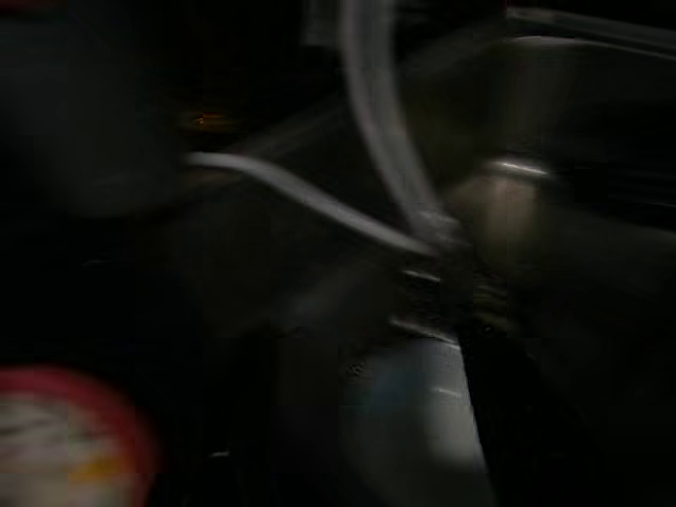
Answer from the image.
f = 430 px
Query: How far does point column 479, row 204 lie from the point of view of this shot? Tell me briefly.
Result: From the lens, point column 479, row 204 is about 55 centimetres away.
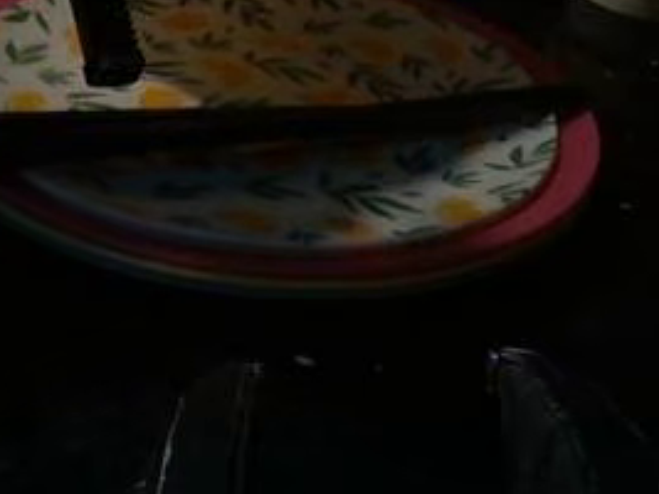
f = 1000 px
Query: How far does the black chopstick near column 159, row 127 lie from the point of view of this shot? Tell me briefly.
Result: From the lens, the black chopstick near column 159, row 127 is about 27 centimetres away.
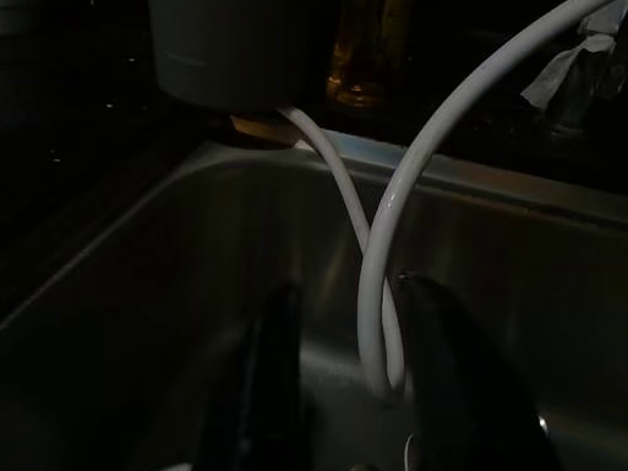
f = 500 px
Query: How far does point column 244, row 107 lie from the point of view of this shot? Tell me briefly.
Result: From the lens, point column 244, row 107 is about 33 centimetres away.
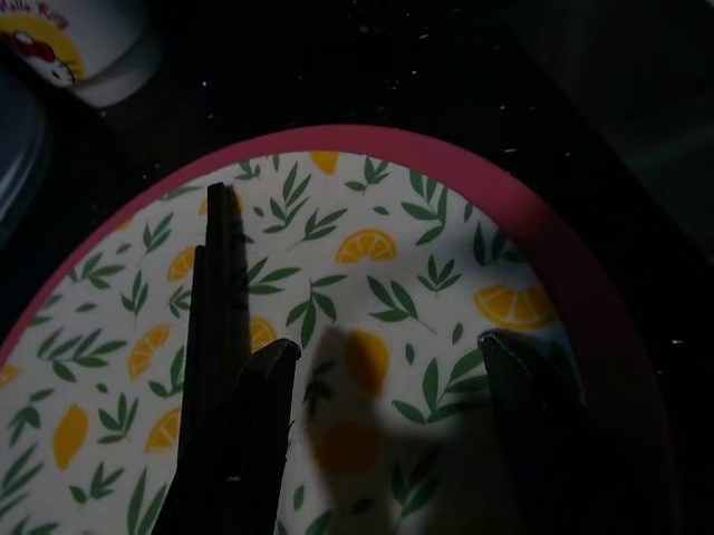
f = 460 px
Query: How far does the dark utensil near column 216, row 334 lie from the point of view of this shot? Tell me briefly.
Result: From the lens, the dark utensil near column 216, row 334 is about 13 centimetres away.
